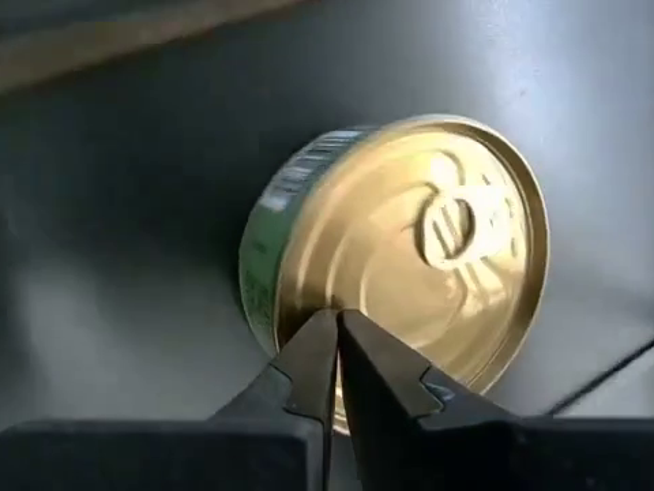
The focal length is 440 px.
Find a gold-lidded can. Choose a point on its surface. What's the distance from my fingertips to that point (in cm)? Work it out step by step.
Where the fingertips would meet: at (336, 327), depth ≈ 11.0 cm
Gold-lidded can: at (395, 232), depth ≈ 11.2 cm
Ahead = object depth - fingertip depth = 11.2 - 11.0 = 0.2 cm
Right of the fingertips ≈ 1.5 cm
Down from the fingertips ≈ -2.4 cm
Straight-line distance = √(ahead² + right² + down²) = √(0.2² + 1.5² + (-2.4)²) = 2.8 cm
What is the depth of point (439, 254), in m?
0.117
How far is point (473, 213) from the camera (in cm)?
11.8
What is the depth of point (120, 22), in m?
0.102
